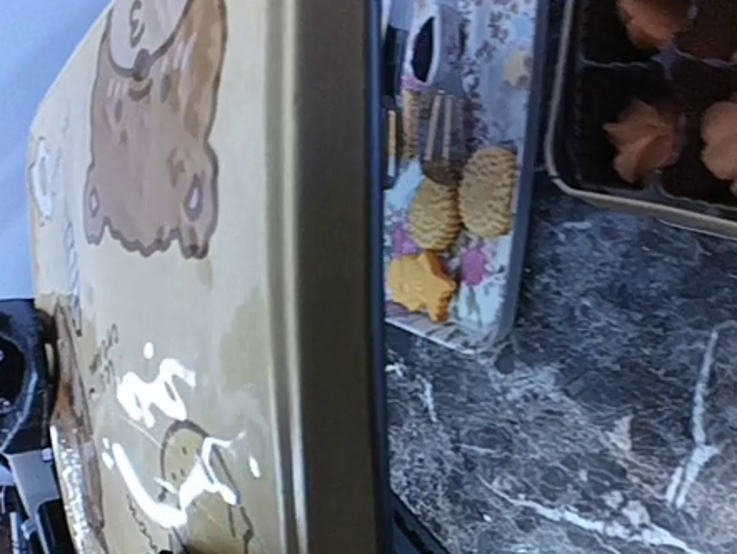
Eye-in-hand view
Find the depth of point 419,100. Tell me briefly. 361 millimeters.
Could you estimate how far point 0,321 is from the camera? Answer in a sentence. The depth is 202 millimeters.
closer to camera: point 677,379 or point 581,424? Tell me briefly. Should be point 677,379.
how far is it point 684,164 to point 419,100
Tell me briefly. Straight line: 234 millimeters.
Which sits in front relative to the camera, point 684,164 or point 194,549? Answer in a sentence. It looks like point 194,549 is nearer.
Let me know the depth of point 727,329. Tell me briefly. 176 millimeters.
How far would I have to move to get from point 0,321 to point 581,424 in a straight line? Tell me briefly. Estimated: 254 millimeters.
